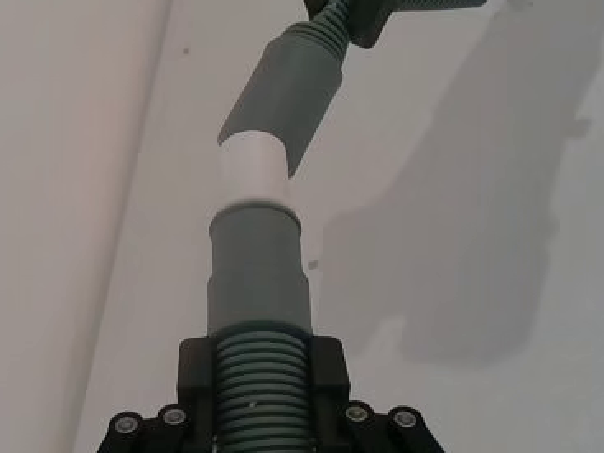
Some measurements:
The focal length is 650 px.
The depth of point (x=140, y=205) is 429 mm.
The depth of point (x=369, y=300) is 299 mm.
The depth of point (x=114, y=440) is 121 mm.
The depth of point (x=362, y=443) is 129 mm.
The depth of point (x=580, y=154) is 303 mm.
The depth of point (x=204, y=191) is 408 mm.
